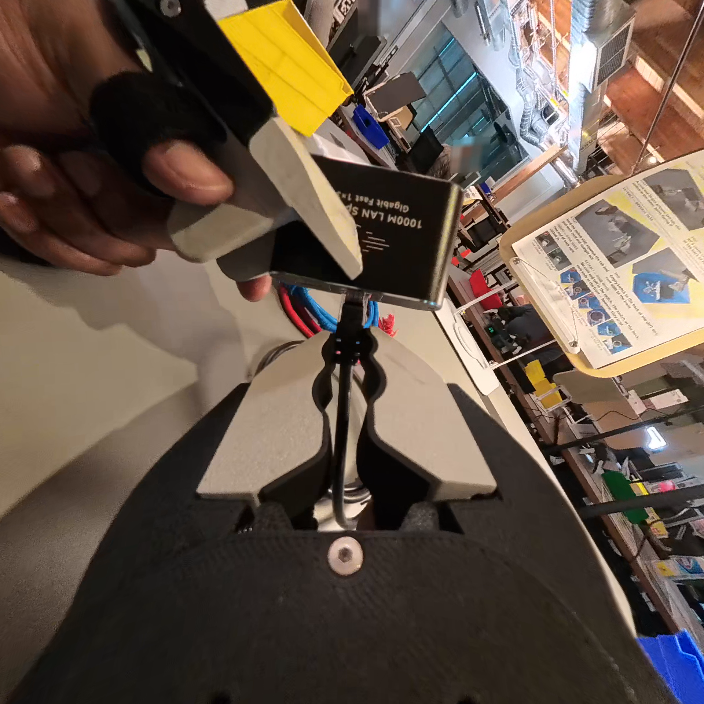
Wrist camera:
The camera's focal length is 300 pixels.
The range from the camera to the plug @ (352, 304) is 0.128 meters.
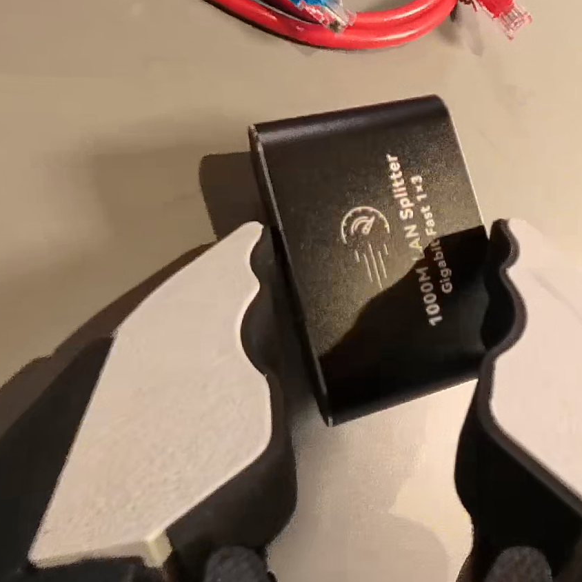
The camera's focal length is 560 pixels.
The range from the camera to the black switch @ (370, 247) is 0.132 meters.
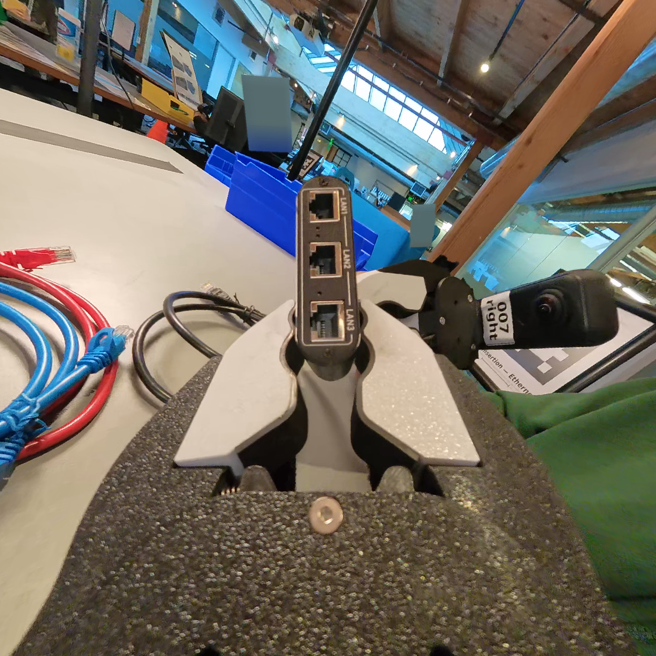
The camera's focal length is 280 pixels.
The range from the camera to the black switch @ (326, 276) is 0.099 meters.
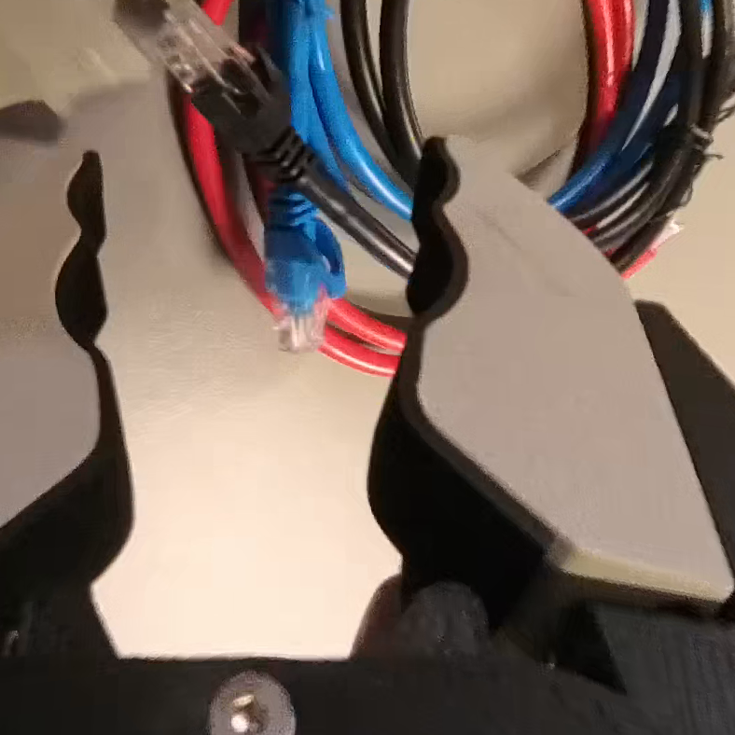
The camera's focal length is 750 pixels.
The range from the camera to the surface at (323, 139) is 0.151 meters.
